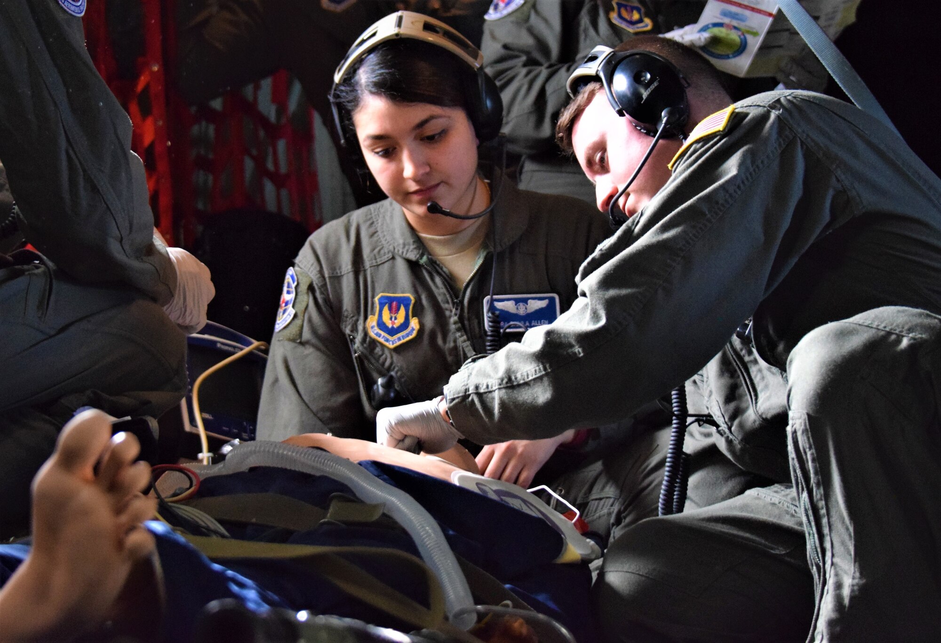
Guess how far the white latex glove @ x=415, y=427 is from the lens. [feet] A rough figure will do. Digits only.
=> 4
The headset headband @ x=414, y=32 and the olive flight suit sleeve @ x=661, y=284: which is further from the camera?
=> headset headband
